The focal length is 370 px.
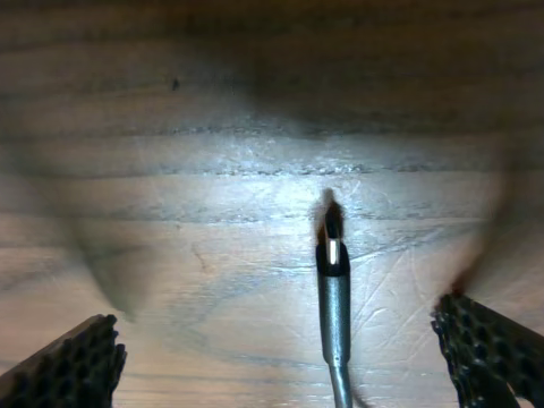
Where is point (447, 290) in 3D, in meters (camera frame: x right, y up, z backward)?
(0.043, -0.021, -0.090)

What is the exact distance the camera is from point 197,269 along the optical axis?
88 millimetres

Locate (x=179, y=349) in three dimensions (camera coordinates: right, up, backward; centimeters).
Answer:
(-3.0, -4.7, -11.7)

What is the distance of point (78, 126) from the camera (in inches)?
2.42

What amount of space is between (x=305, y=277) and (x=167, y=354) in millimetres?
61

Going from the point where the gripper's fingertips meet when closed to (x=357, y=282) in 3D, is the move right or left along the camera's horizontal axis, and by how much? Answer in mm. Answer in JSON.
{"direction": "right", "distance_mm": 22}

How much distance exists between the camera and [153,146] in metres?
0.064

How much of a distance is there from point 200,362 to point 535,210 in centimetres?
10.5

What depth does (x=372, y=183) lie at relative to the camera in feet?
0.225

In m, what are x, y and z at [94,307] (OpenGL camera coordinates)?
(-0.050, -0.029, -0.102)

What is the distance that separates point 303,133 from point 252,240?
0.029 metres

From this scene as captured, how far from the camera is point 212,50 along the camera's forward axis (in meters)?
0.053

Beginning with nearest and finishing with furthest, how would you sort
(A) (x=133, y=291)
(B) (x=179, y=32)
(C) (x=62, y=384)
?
1. (B) (x=179, y=32)
2. (C) (x=62, y=384)
3. (A) (x=133, y=291)

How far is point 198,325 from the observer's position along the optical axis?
0.350 ft

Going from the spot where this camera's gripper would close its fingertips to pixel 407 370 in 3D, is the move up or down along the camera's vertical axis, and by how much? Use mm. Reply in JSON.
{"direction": "down", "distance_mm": 20}

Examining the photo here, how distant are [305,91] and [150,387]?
128mm

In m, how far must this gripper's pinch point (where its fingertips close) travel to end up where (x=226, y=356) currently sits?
0.032

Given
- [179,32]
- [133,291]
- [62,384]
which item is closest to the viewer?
[179,32]

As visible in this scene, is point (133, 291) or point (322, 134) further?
point (133, 291)

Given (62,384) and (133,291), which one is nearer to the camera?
(62,384)

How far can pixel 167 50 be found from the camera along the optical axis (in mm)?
53

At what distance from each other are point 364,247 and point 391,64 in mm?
40

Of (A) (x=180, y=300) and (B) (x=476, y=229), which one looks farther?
(A) (x=180, y=300)

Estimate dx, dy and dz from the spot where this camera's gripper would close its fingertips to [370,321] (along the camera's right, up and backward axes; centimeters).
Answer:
(2.8, 0.2, -0.6)

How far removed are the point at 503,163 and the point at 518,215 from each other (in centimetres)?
1.5

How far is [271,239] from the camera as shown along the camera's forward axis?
8.0 cm

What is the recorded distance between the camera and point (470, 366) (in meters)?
0.083
